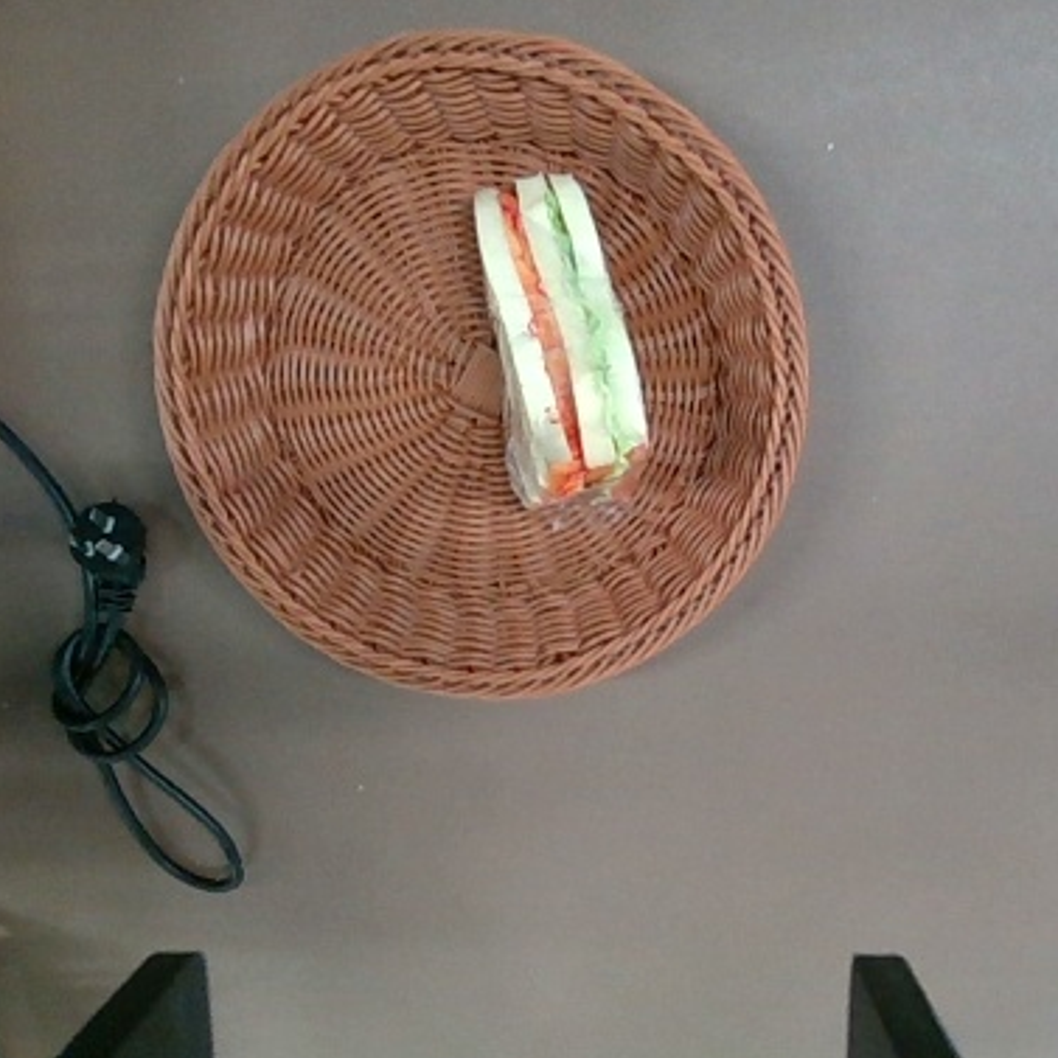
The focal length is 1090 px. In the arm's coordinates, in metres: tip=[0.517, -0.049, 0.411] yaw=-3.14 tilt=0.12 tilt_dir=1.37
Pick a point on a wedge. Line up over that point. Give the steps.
Wedge: pixel (557, 338)
Where the gripper would land: (609, 507)
Error right in the image ≈ -0.018 m
Error up in the image ≈ 0.085 m
Image right, in the arm's axes = (cos(yaw), sin(yaw)) = (cos(-3.14), sin(-3.14)) = (-1.000, -0.002)
Image up, in the arm's axes = (-sin(yaw), cos(yaw)) = (0.002, -1.000)
Move = error right × image right + error up × image up = -0.018 × (-1.000, -0.002) + 0.085 × (0.002, -1.000) = (0.018, -0.085) m
Target = tip + move = (0.517, -0.049) + (0.018, -0.085) = (0.535, -0.134) m
Length of the move = √(0.018² + (-0.085)²) = 0.087 m
Already lined up (within 0.02 m)? 0.087 ≥ 0.02, so no
